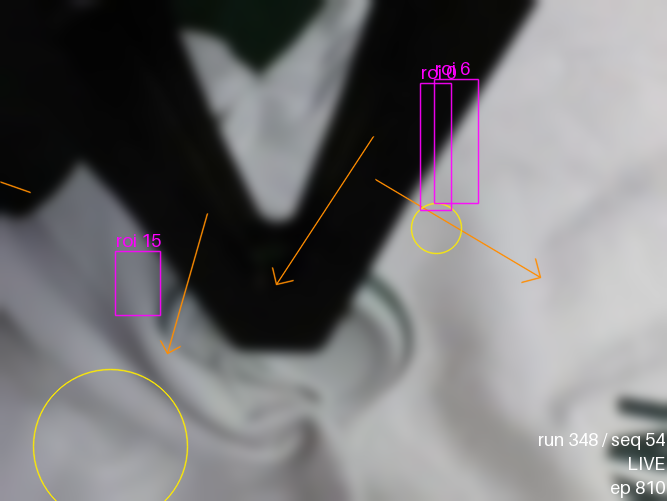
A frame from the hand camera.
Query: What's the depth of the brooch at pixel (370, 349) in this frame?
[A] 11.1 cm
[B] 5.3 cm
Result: [A]
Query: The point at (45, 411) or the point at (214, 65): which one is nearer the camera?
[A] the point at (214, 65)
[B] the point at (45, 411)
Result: [B]
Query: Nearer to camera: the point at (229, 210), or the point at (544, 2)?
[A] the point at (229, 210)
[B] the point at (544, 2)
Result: [A]
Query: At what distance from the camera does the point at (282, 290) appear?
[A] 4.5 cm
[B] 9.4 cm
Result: [B]
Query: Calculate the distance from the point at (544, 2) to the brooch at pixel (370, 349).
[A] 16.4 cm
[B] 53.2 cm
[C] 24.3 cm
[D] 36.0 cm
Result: [A]
